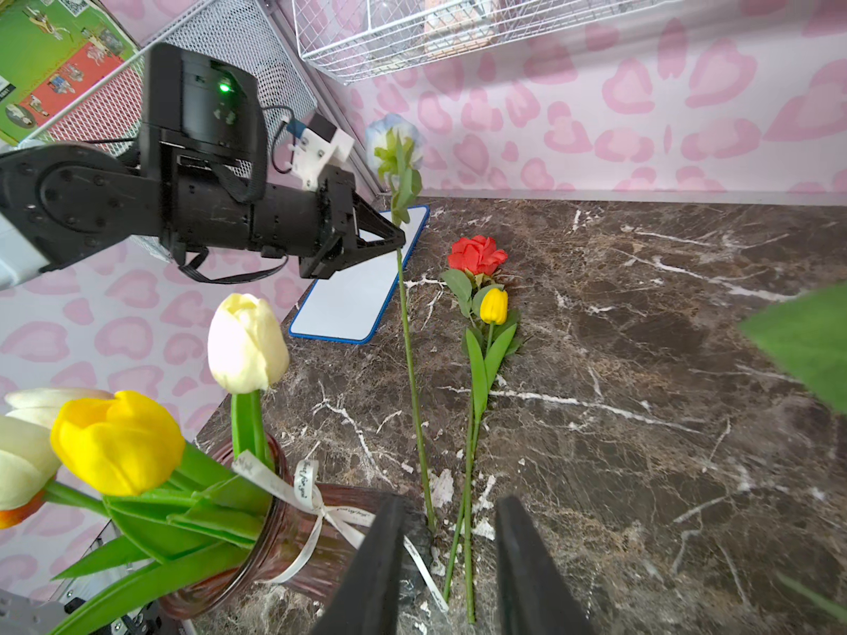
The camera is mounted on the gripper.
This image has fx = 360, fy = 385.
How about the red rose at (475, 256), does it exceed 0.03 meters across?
yes

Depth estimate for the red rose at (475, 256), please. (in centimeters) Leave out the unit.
49.8

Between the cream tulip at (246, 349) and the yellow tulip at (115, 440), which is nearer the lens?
yellow tulip

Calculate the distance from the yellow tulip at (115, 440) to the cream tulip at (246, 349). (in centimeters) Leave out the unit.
5.4

